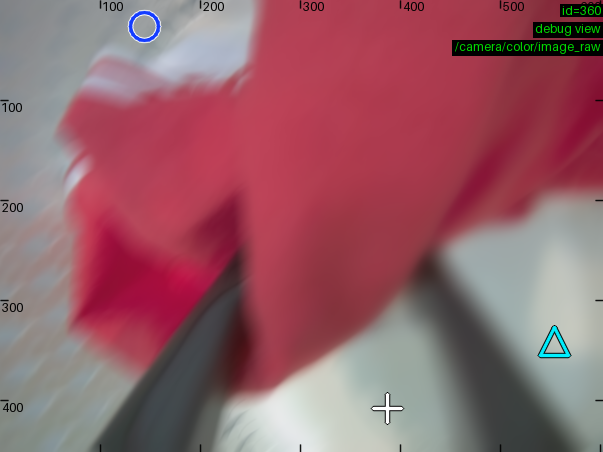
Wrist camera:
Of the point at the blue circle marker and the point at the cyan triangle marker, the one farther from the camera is the point at the cyan triangle marker.
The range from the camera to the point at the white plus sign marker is 17 cm.
